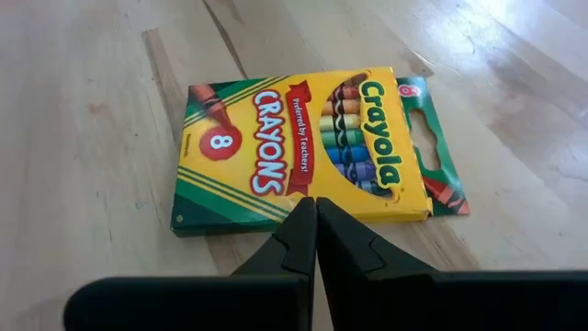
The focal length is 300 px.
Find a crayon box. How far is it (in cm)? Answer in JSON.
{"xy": [295, 137], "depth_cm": 12.3}
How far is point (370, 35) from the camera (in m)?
0.16
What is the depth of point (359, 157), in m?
0.12
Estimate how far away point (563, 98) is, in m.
0.14
